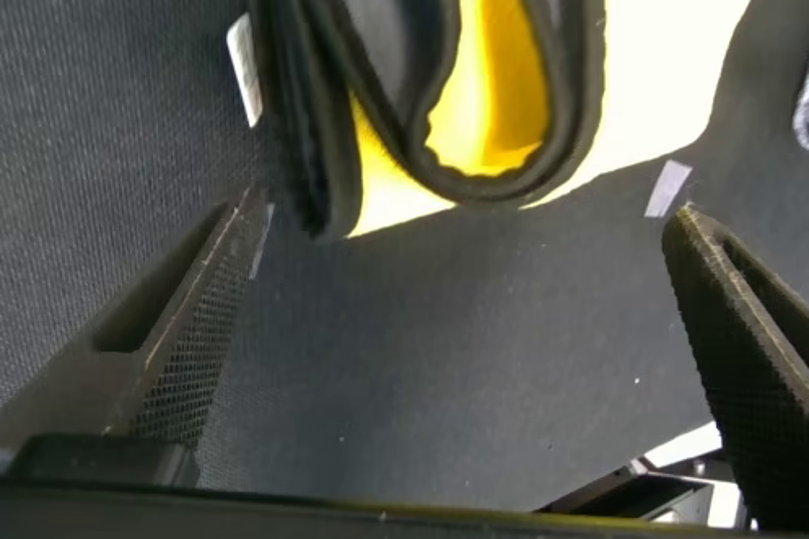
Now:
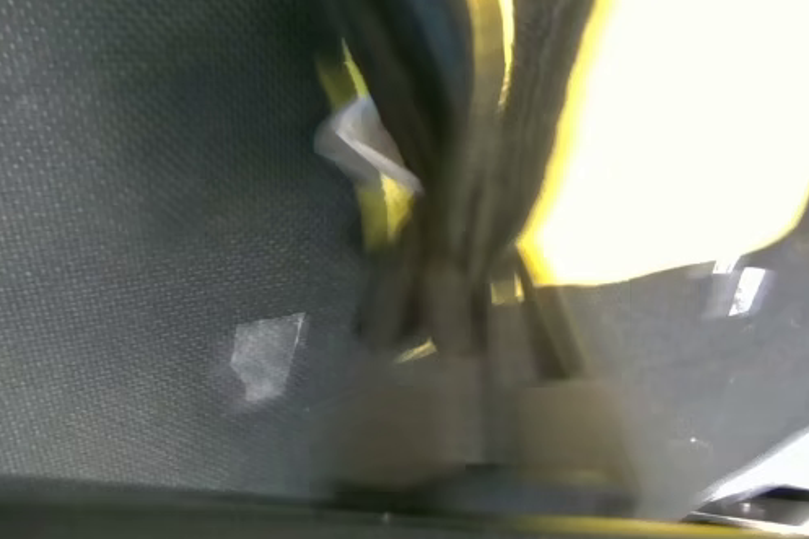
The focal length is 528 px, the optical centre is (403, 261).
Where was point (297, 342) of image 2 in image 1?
[266, 233]
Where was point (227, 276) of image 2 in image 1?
[207, 165]
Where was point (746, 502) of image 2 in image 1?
[700, 464]
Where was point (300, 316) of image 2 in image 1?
[269, 210]
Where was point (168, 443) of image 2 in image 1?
hidden
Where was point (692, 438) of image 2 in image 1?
[637, 381]
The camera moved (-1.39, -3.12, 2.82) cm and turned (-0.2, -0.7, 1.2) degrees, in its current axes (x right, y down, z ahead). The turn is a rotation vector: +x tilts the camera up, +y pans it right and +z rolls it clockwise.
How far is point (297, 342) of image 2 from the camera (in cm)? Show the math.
Match in image 1: (266, 233)
Lens distortion: small
With the camera's turn undone = (266, 233) rotated by (0.2, 0.7, -1.2) degrees = (272, 234)
Shift in y = 234 - 342 = -108 px
Pixels from centre = 234 - 261 = -27 px
Depth = (focal length * move down - pixels from centre * move ahead) / shift = (528 * (-3.12) - (-27) * 2.82) / (-108) = (-1647.36 - (-76.14)) / (-108) = -1571.22 / (-108) = 14.5 cm
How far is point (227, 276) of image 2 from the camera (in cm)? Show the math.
Match in image 1: (207, 165)
Lens distortion: small
With the camera's turn undone = (207, 165) rotated by (0.2, 0.7, -1.2) degrees = (212, 168)
Shift in y = 168 - 276 = -108 px
Pixels from centre = 168 - 261 = -93 px
Depth = (focal length * move down - pixels from centre * move ahead) / shift = (528 * (-3.12) - (-93) * 2.82) / (-108) = (-1647.36 - (-262.26)) / (-108) = -1385.1 / (-108) = 12.8 cm
